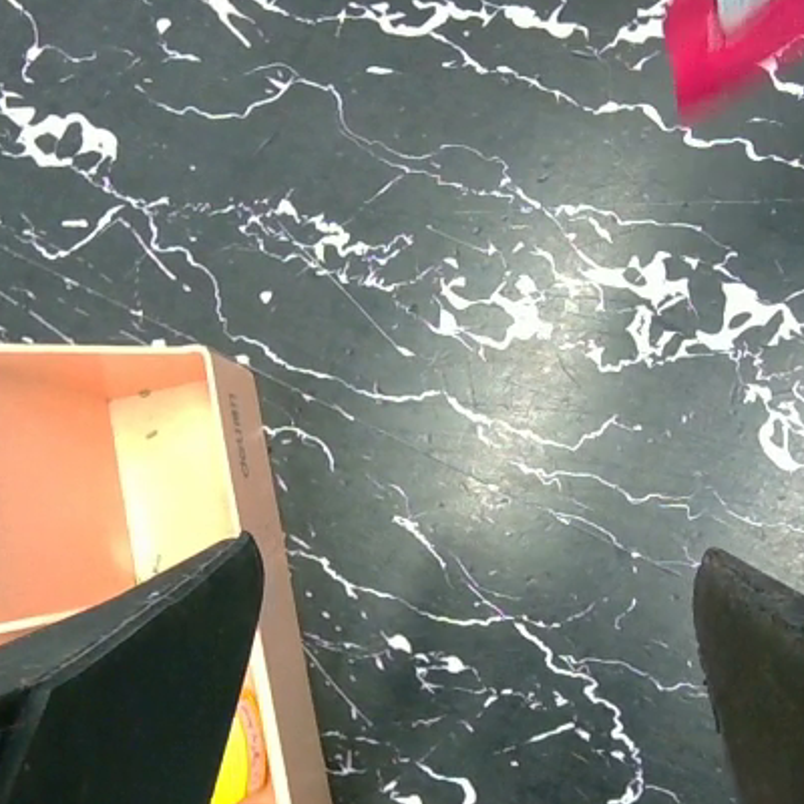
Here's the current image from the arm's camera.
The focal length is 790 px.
the pink packet located at (x=726, y=23) lateral position vs fingertips (metres) ... 0.054 to the right
left or right from the fingertips to the peach plastic organiser located at (x=105, y=461) ... left
forward end effector travel left to the pink packet located at (x=726, y=23) (metres) ... 0.102
the peach plastic organiser located at (x=105, y=461) camera range (metres) ... 0.305
